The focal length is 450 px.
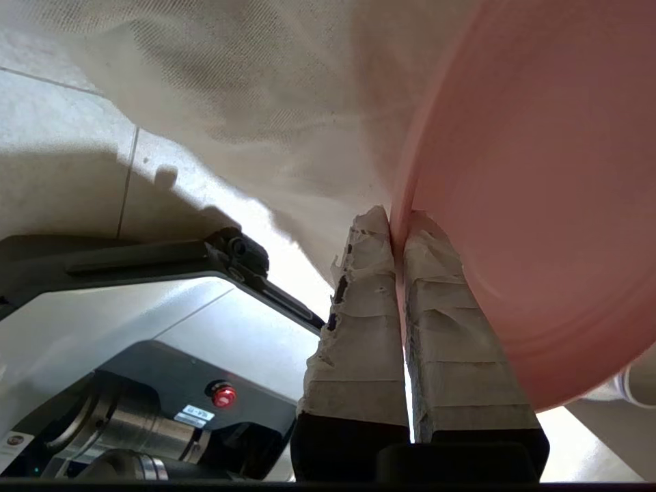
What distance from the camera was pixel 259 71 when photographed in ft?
0.50

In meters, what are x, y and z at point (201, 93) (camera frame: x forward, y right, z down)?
(0.156, -0.044, -0.053)

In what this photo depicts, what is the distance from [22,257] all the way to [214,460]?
365mm

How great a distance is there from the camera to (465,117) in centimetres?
14.1

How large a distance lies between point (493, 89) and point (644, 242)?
0.12m

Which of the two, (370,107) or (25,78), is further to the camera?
(25,78)

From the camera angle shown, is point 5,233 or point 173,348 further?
point 5,233

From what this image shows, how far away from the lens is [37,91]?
1.761 ft

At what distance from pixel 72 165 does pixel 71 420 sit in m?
0.31

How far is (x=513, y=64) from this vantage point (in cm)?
13.9

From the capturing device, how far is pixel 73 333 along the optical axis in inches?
16.56

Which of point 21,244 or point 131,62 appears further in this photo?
point 21,244

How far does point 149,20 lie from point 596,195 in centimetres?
18.2

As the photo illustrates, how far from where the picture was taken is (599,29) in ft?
0.47

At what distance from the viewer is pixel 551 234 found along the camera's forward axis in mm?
186

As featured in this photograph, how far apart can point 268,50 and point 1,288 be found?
40.1 cm

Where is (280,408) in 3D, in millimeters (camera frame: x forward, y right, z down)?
(590, -63, 216)

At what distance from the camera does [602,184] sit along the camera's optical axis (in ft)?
0.60

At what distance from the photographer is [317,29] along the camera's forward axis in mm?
145

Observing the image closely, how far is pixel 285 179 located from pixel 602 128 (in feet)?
0.42

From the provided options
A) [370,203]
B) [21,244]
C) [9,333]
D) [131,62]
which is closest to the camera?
[131,62]

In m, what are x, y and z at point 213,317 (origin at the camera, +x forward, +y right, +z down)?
(0.473, -0.120, 0.075)

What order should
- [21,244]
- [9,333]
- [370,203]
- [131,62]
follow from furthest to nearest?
1. [21,244]
2. [9,333]
3. [370,203]
4. [131,62]
